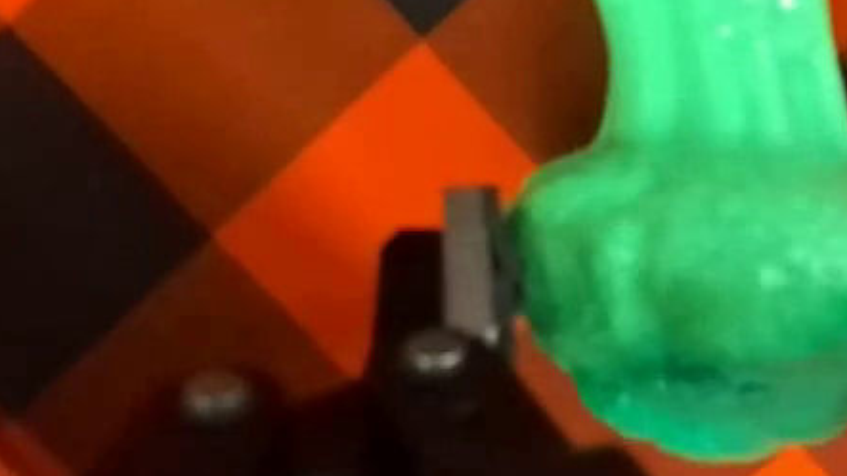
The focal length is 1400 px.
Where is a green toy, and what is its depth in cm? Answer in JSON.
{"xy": [748, 257], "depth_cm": 14.3}
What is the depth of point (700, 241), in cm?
14.4
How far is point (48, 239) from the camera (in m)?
0.206
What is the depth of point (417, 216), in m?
0.204
